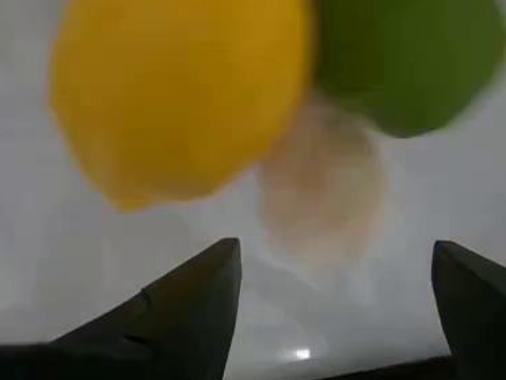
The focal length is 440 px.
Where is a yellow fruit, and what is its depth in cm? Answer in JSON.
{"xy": [181, 67], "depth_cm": 8.1}
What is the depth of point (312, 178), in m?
0.163
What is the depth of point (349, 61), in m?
0.098
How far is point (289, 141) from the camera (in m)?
0.150
